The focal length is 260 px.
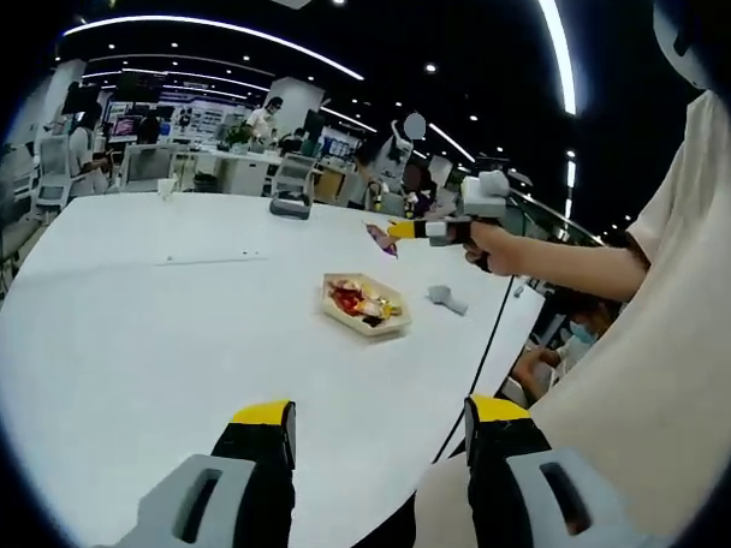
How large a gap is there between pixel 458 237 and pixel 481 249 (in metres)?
0.04

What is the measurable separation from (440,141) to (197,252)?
5.76m

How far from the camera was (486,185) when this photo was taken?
1.063ft

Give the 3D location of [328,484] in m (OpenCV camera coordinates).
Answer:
(-0.043, 0.228, 0.205)

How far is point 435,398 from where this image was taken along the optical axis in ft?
1.25

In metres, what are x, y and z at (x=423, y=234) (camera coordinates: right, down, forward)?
(0.087, -0.059, 0.373)

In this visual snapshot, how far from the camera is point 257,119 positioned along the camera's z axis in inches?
126.84

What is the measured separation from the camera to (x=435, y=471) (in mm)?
250

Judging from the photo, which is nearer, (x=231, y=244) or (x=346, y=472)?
(x=346, y=472)

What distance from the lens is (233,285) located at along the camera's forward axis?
18.26 inches

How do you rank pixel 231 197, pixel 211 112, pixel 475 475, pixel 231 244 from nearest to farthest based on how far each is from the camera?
pixel 475 475, pixel 231 244, pixel 231 197, pixel 211 112

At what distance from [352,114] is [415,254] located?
17.129ft

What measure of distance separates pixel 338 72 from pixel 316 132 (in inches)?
73.96

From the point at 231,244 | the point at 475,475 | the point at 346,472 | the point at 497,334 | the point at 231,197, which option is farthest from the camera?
the point at 231,197

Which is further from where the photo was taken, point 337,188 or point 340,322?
point 337,188

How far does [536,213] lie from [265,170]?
5391 mm

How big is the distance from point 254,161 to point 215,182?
0.87 m

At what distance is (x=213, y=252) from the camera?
1.762 ft

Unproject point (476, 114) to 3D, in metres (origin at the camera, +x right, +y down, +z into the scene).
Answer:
(2.029, -3.003, 3.750)

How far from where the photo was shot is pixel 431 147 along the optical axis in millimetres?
5124

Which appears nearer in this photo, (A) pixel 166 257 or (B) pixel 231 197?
(A) pixel 166 257

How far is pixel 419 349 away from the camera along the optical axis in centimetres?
49.4

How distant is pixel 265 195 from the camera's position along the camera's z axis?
9.163 ft
